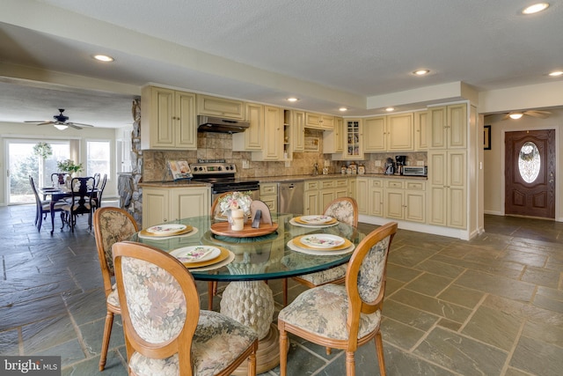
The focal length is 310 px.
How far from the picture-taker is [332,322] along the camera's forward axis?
4.71ft

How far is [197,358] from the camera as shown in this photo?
1.18m

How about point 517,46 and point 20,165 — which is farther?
point 20,165

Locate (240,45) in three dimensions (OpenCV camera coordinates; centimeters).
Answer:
(-40, -139, 303)

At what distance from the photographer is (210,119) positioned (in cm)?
423

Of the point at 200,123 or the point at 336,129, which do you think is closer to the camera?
the point at 200,123

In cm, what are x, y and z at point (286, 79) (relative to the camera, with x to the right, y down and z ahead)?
(6, -143, 410)

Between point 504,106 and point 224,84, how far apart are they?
167 inches

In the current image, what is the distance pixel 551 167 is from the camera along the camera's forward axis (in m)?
6.12

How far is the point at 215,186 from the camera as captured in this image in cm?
400

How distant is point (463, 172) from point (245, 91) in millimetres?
3517

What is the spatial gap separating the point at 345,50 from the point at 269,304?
257 centimetres

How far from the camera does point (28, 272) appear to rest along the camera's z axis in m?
3.32

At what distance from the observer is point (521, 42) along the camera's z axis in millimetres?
2961

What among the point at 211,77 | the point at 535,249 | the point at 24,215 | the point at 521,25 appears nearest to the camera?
the point at 521,25

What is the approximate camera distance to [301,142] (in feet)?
18.5

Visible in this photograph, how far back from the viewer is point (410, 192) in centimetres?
544

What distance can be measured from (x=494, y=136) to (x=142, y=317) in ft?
25.6

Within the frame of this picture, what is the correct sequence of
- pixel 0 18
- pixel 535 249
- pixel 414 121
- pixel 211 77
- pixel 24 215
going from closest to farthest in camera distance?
1. pixel 0 18
2. pixel 211 77
3. pixel 535 249
4. pixel 414 121
5. pixel 24 215

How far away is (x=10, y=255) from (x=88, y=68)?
2636 mm

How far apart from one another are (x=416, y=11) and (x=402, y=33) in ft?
1.31

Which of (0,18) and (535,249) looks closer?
(0,18)

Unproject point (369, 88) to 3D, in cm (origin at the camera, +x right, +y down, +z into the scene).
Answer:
(134, -153, 475)
